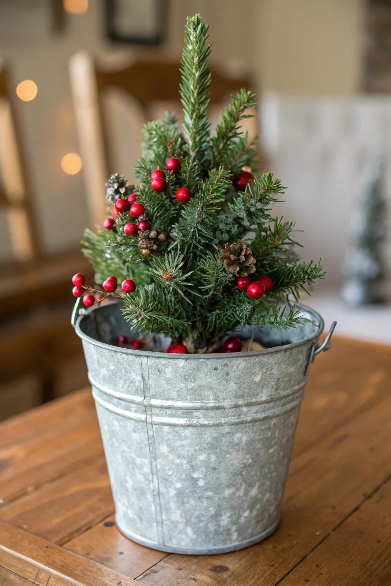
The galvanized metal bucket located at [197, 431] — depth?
approximately 81.7 centimetres
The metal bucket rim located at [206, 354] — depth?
approximately 78.4 centimetres
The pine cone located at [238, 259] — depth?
approximately 80.3 centimetres
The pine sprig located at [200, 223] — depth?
approximately 81.3 centimetres
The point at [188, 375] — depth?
approximately 79.4 centimetres
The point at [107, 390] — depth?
approximately 84.5 centimetres
